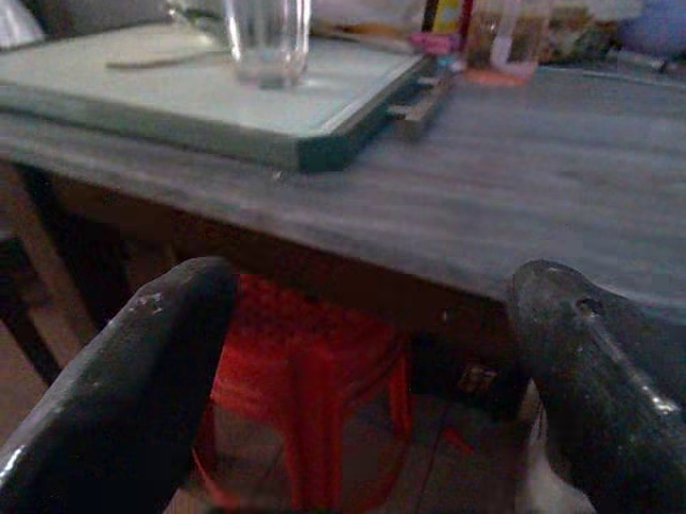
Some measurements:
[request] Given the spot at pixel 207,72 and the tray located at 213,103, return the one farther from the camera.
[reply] the spot at pixel 207,72
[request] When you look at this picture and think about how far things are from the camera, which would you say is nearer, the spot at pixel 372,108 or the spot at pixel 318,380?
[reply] the spot at pixel 372,108
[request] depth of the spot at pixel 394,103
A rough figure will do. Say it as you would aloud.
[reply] three hundred thirty-four millimetres
